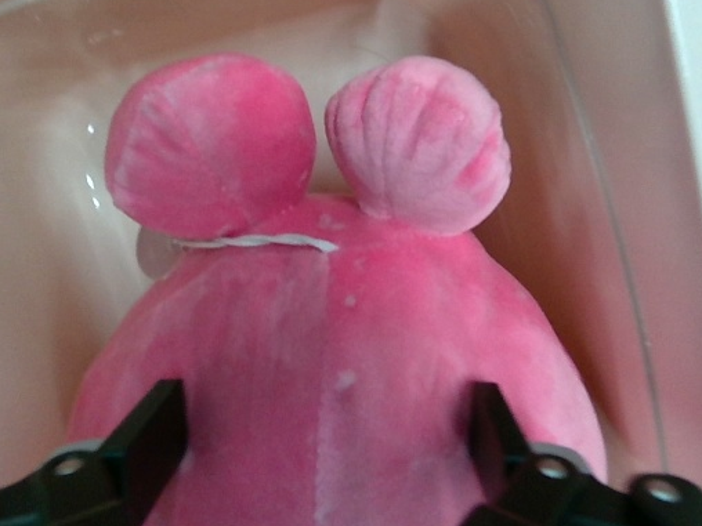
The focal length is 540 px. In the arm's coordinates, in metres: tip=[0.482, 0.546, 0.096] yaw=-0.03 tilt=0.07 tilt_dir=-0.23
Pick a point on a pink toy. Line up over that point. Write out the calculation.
Pink toy: at (329, 351)
Going straight down, the gripper lands at: (333, 399)
Gap right in the picture ≈ -0.002 m
Gap up in the picture ≈ 0.019 m
Picture right, in the arm's axes = (cos(yaw), sin(yaw)) = (cos(-0.03), sin(-0.03)) = (1.000, -0.030)
Picture up, in the arm's axes = (-sin(yaw), cos(yaw)) = (0.030, 1.000)
Move = gap right × picture right + gap up × picture up = -0.002 × (1.000, -0.030) + 0.019 × (0.030, 1.000) = (-0.001, 0.019) m
New position = tip + move = (0.482, 0.546) + (-0.001, 0.019) = (0.481, 0.565) m
Length of the move = √((-0.001)² + 0.019²) = 0.019 m
Already lined up (within 0.02 m)? 0.019 < 0.02, so yes
